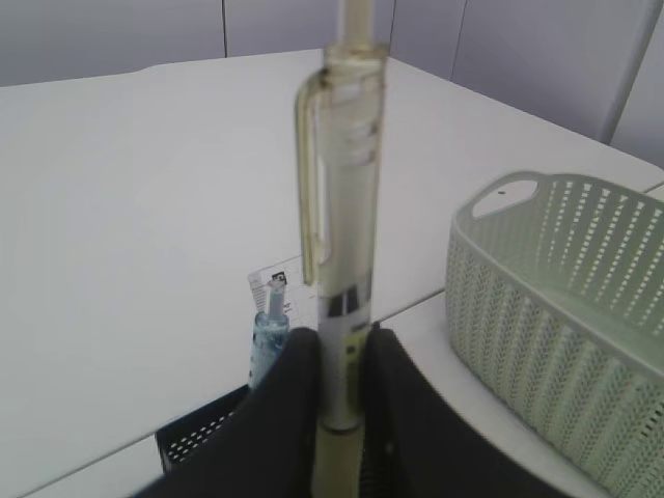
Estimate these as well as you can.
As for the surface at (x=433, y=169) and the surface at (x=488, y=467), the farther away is the surface at (x=433, y=169).
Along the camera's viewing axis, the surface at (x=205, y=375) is 30.6 cm out.
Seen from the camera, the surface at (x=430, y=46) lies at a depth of 102.3 cm.
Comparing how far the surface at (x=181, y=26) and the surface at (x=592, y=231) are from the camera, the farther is the surface at (x=181, y=26).
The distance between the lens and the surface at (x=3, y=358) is 30.7 cm.
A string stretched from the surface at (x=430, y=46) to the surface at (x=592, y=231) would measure 75.3 cm.
